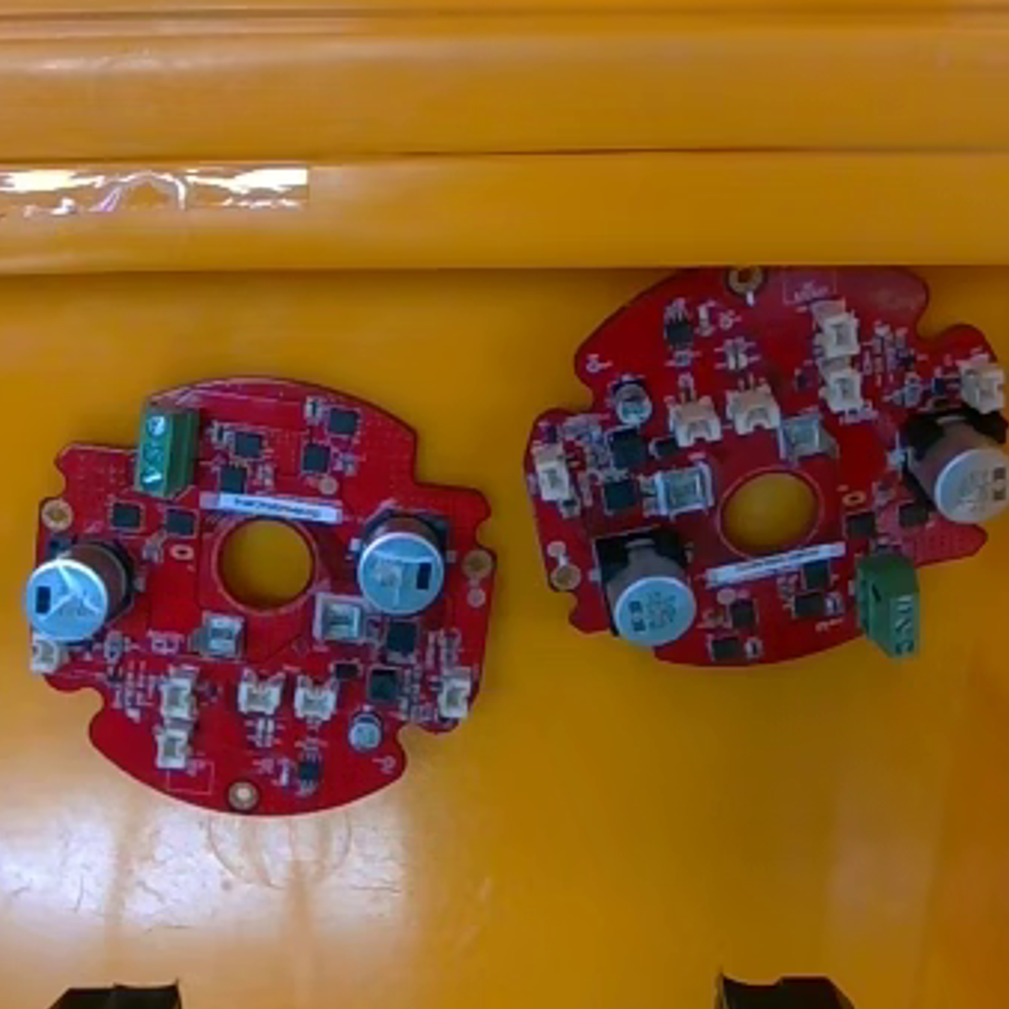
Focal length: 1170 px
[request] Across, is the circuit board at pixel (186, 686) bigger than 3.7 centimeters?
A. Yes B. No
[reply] A
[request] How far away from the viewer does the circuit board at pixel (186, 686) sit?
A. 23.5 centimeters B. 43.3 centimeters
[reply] A
